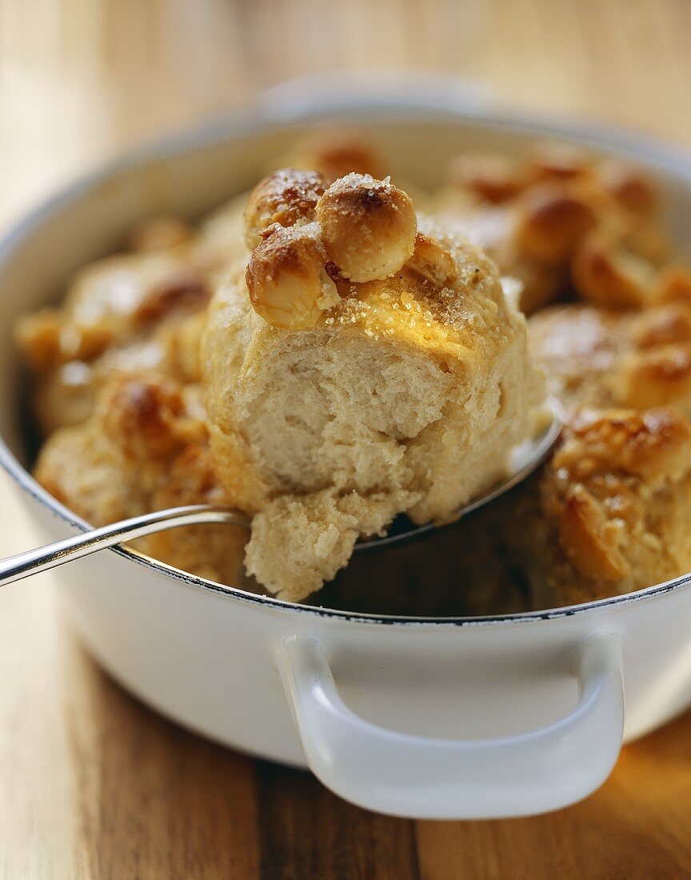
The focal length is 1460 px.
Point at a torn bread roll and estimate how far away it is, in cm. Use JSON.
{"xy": [357, 378], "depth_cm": 28.9}
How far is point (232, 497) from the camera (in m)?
0.31
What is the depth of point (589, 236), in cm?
41.1
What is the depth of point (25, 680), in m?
0.36
